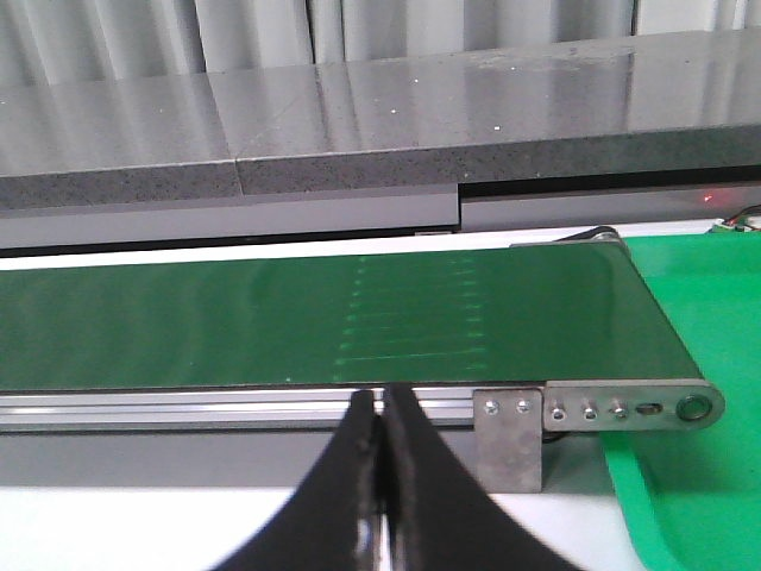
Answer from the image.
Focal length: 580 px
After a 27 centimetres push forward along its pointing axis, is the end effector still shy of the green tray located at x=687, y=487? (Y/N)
N
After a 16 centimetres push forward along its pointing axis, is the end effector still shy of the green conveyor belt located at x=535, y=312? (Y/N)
Y
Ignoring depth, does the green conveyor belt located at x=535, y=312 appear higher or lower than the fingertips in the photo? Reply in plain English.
In the photo, the green conveyor belt located at x=535, y=312 appears higher than the fingertips.
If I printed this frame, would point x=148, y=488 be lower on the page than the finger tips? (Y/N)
Y.
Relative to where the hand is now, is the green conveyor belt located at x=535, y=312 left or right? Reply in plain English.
To reach the green conveyor belt located at x=535, y=312, the hand has to go right.
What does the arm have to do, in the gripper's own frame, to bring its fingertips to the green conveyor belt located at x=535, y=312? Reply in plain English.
The TCP reaches the green conveyor belt located at x=535, y=312 after a tool-frame translation of 91 millimetres to the right, 71 millimetres down and 213 millimetres forward.
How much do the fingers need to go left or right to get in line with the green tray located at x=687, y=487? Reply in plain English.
With respect to the gripper tips, the lateral displacement of the green tray located at x=687, y=487 is 158 millimetres to the right.
